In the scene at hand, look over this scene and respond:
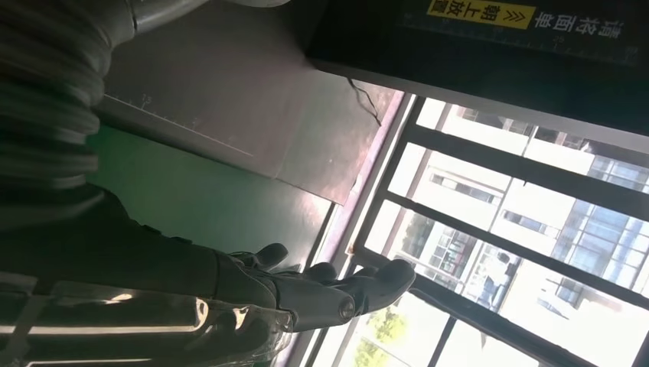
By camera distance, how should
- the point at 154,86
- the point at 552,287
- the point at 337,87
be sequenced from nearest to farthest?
the point at 154,86, the point at 337,87, the point at 552,287

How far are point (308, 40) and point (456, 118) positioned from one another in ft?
9.234

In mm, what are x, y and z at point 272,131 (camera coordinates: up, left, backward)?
(67, 61, -390)

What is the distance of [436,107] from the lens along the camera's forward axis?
2.912m

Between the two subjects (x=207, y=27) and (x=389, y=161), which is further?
(x=389, y=161)

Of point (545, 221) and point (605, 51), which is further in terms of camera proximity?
point (545, 221)

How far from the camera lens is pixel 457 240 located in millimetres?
2811

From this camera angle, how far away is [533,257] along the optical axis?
2595mm

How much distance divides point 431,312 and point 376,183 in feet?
3.839

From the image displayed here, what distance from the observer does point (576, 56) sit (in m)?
0.264

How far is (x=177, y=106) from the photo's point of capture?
0.265m

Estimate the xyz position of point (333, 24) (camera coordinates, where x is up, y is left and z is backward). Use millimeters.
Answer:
(183, -11, -365)

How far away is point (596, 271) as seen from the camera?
96.17 inches

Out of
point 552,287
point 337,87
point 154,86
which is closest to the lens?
point 154,86

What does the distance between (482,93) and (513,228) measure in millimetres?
2822

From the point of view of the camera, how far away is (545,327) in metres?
2.433

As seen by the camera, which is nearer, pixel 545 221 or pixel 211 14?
pixel 211 14

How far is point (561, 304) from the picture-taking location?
2.447 m

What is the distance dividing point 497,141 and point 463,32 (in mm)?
2821

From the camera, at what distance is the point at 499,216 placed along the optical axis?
2.745 m

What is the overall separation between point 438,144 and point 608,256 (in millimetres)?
1517

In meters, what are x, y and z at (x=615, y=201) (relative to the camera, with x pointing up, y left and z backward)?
(-0.106, -2.260, -2.521)

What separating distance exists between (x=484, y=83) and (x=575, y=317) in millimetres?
2889
